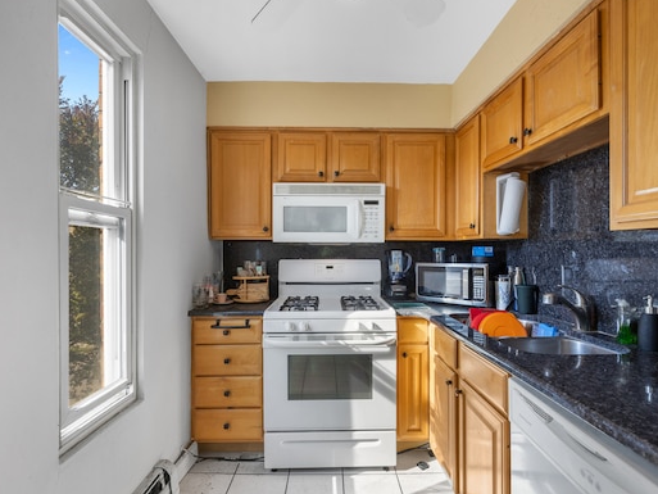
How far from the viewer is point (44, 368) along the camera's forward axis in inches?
44.2

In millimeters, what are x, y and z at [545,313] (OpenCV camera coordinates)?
(1185, 366, 1959)

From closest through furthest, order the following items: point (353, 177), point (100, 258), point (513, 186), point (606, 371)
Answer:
point (606, 371) < point (100, 258) < point (513, 186) < point (353, 177)

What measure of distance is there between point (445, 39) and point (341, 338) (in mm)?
1799

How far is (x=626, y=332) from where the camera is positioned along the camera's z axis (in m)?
1.39

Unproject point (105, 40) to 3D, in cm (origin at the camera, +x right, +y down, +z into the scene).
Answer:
(-94, -87, 158)

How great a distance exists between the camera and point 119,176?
1702mm

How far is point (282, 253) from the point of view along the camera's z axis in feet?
9.27

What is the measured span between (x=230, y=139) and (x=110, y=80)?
969 mm

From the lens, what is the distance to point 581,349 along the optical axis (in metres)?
1.53

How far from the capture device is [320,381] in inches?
84.1

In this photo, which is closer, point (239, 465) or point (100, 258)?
point (100, 258)

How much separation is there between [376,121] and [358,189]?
52cm

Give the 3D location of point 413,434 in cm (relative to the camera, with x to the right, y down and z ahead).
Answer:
(52, 115, 220)

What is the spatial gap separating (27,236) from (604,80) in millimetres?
1871

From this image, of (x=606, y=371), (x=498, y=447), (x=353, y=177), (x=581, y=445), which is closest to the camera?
(x=581, y=445)

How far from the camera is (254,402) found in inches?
87.6

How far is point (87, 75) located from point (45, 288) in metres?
0.92

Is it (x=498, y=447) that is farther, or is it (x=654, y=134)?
(x=498, y=447)

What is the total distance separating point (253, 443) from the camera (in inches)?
92.1

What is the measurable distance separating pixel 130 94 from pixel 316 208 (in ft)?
4.05

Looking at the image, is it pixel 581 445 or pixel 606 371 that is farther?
pixel 606 371

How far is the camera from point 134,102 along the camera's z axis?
5.74ft
